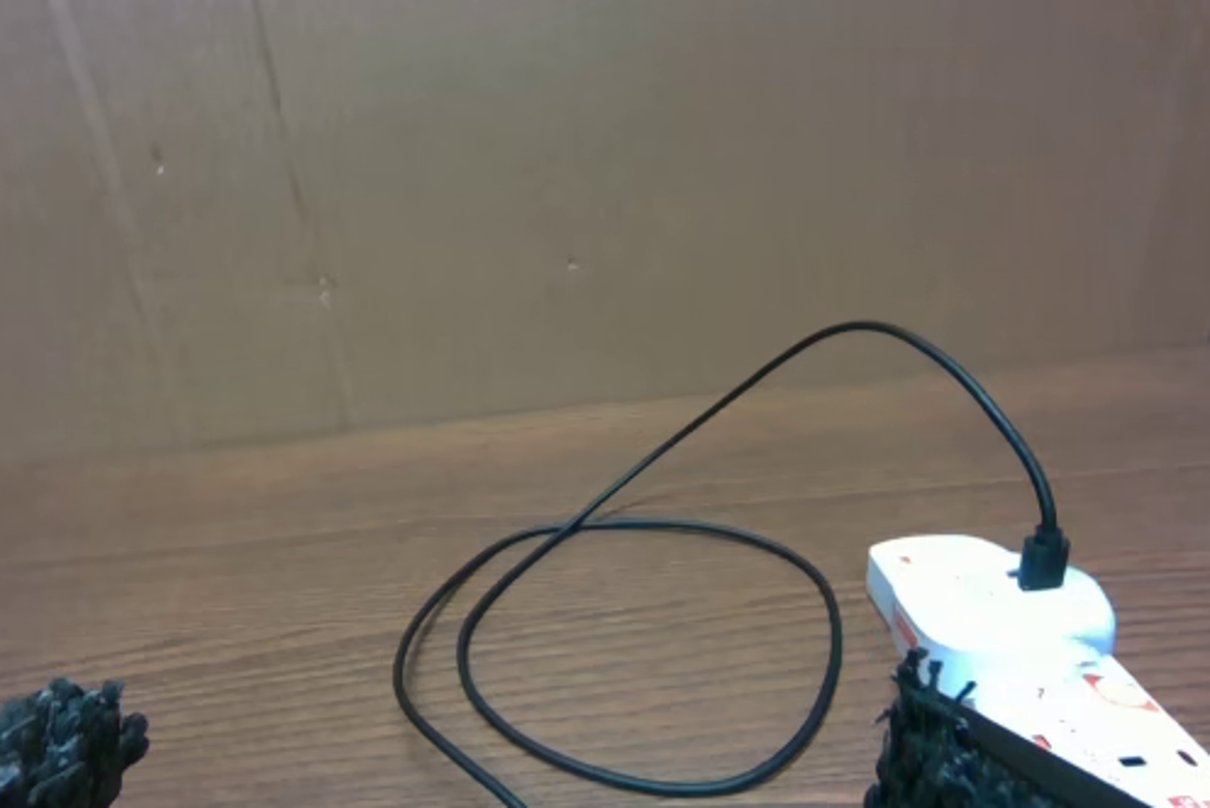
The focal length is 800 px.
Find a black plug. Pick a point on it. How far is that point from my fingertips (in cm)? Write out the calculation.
Where the fingertips would meet: pixel (505, 726), depth ≈ 9.5 cm
Black plug: pixel (1042, 562), depth ≈ 28.1 cm
Forward = object depth - fingertip depth = 28.1 - 9.5 = 18.6 cm
Right of the fingertips ≈ 19.2 cm
Down from the fingertips ≈ 1.1 cm
Straight-line distance = sqrt(forward^2 + right^2 + down^2) = sqrt(18.6^2 + 19.2^2 + 1.1^2) = 26.8 cm
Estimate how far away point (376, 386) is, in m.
0.635
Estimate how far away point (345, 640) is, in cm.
40.5
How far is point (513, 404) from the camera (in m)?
0.634
